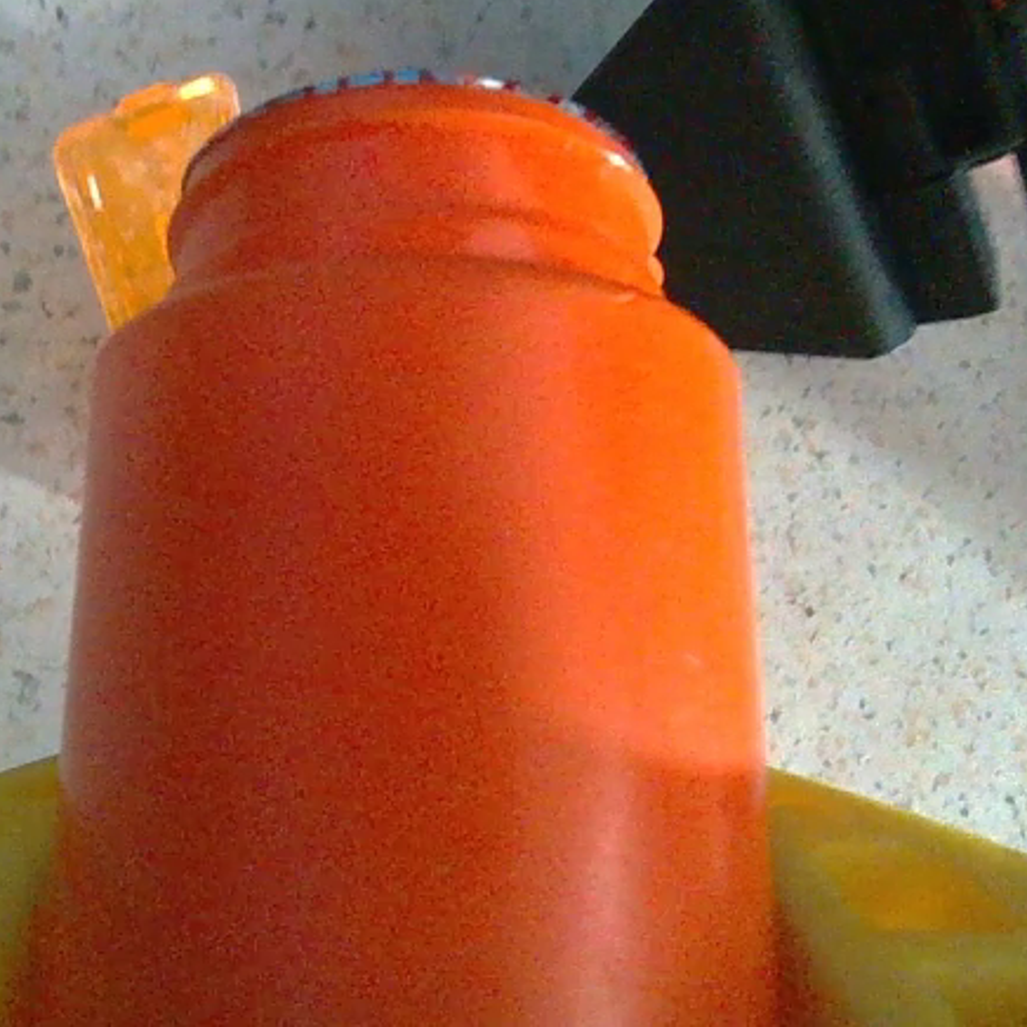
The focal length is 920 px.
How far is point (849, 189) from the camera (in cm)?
11.5
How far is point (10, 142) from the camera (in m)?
0.172
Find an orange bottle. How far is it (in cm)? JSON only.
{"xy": [415, 486], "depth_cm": 5.3}
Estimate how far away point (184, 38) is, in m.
0.190
